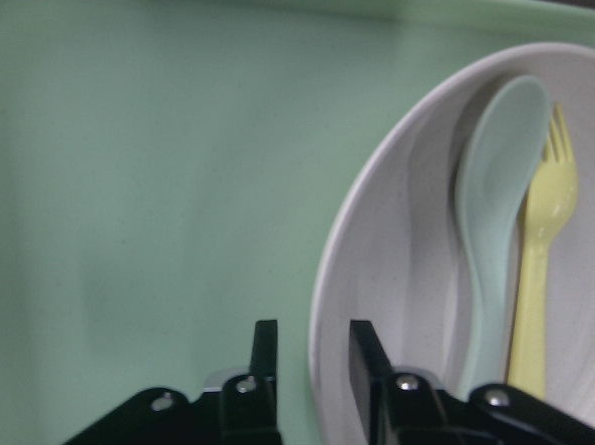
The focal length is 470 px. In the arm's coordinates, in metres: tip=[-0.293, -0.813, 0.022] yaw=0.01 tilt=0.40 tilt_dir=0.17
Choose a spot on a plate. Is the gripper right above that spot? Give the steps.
Plate: at (392, 270)
Going straight down, the gripper lands at: (315, 351)
Error right in the picture ≈ 0.028 m
Error up in the picture ≈ 0.027 m
Picture right, in the arm's axes = (cos(yaw), sin(yaw)) = (cos(0.01), sin(0.01)) = (1.000, 0.010)
Picture up, in the arm's axes = (-sin(yaw), cos(yaw)) = (-0.010, 1.000)
Move = error right × picture right + error up × picture up = 0.028 × (1.000, 0.010) + 0.027 × (-0.010, 1.000) = (0.028, 0.027) m
Target = tip + move = (-0.293, -0.813) + (0.028, 0.027) = (-0.265, -0.786) m
Length of the move = √(0.028² + 0.027²) = 0.039 m
Lined up (within 0.02 m)? 0.039 ≥ 0.02, so no
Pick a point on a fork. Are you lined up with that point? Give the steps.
Fork: at (551, 198)
Going straight down, the gripper lands at: (315, 351)
Error right in the picture ≈ 0.091 m
Error up in the picture ≈ 0.050 m
Picture right, in the arm's axes = (cos(yaw), sin(yaw)) = (cos(0.01), sin(0.01)) = (1.000, 0.010)
Picture up, in the arm's axes = (-sin(yaw), cos(yaw)) = (-0.010, 1.000)
Move = error right × picture right + error up × picture up = 0.091 × (1.000, 0.010) + 0.050 × (-0.010, 1.000) = (0.090, 0.051) m
Target = tip + move = (-0.293, -0.813) + (0.090, 0.051) = (-0.203, -0.762) m
Length of the move = √(0.090² + 0.051²) = 0.103 m
Lined up (within 0.02 m)? 0.103 ≥ 0.02, so no
